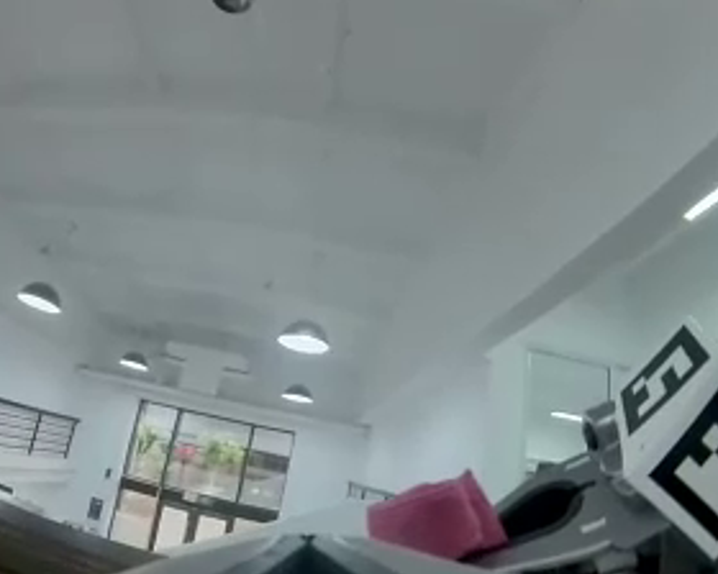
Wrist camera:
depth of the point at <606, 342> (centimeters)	294
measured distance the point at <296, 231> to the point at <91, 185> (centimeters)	221
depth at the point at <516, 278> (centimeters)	201
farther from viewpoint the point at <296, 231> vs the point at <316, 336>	point at <296, 231>
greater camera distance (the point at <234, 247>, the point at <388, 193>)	point at <234, 247>
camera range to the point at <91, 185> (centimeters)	346
